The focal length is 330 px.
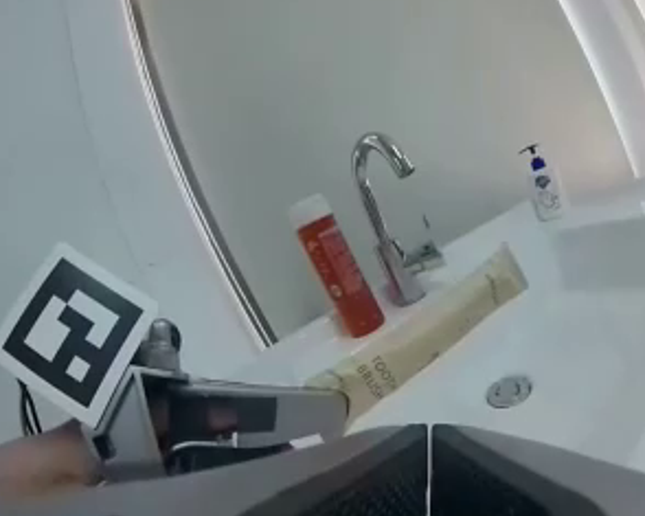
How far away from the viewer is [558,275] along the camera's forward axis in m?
0.492

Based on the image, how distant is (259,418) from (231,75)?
70.9cm

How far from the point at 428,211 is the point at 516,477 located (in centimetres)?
75.2

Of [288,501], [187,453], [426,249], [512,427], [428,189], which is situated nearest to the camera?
[288,501]

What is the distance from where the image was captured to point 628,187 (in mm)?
438

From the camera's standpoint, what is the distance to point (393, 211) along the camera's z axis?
29.40 inches

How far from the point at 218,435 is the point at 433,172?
0.747 metres

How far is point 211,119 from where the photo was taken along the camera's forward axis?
68.0 cm

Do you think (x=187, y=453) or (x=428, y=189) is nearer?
(x=187, y=453)

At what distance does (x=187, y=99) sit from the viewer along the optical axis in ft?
2.203

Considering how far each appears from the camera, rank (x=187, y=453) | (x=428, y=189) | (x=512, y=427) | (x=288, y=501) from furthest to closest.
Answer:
1. (x=428, y=189)
2. (x=512, y=427)
3. (x=187, y=453)
4. (x=288, y=501)

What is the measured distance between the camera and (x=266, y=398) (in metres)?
0.187

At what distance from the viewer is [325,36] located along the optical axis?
2.385 ft

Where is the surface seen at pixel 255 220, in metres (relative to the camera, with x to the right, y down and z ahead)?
(-0.135, -0.074, 0.693)

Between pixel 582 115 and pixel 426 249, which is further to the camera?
pixel 582 115

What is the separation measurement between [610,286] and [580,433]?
0.967ft

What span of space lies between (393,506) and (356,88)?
807 millimetres

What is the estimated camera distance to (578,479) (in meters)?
0.055

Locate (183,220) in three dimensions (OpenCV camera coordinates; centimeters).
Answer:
(-21.3, -5.5, 52.1)

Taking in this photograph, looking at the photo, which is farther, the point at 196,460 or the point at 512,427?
the point at 512,427

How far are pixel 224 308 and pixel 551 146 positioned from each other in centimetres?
104.4

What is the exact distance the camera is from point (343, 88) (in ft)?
2.400

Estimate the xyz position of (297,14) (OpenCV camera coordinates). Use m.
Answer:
(-0.095, -0.571, 0.713)
